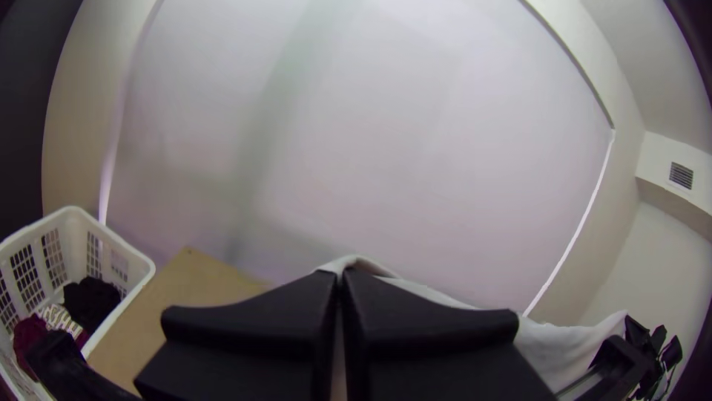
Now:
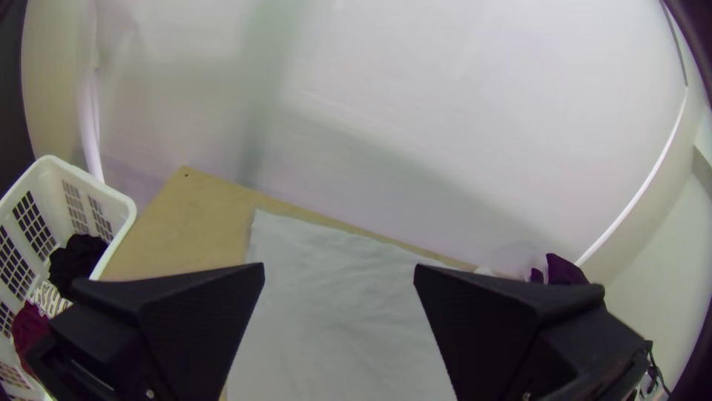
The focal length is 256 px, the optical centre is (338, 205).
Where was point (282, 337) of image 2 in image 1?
hidden
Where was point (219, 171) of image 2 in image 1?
[210, 253]
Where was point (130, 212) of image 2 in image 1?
[151, 269]
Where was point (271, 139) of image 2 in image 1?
[249, 234]
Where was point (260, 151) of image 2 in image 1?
[241, 242]
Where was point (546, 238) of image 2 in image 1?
[475, 303]
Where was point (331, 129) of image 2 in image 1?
[290, 230]
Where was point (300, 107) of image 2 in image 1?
[270, 214]
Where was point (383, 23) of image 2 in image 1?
[324, 159]
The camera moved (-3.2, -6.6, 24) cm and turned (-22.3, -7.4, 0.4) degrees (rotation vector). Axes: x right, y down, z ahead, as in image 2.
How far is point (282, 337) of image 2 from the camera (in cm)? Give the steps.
In image 1: hidden, so can't triangulate
Estimated depth ≈ 32.0 cm
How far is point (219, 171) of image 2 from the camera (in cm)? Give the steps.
In image 1: (210, 253)
Lens distortion: too large to triangulate
Estimated depth ≈ 57.7 cm
